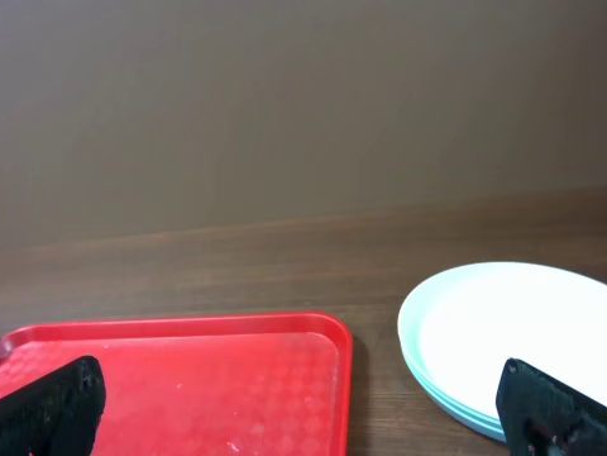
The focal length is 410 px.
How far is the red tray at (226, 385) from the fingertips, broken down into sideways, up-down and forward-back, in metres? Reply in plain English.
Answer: 0.064 meters left, 0.195 meters down and 0.187 meters forward, gripper frame.
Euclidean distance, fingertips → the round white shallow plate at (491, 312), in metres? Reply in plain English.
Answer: 0.317 meters away.
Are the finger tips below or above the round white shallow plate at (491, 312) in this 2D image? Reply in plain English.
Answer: The finger tips appear below the round white shallow plate at (491, 312) in the 2D image.
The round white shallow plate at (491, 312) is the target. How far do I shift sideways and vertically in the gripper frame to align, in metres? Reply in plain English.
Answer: In the gripper's frame, pointing the fingers straight at the round white shallow plate at (491, 312) calls for a shift of 0.166 meters right and 0.147 meters down.
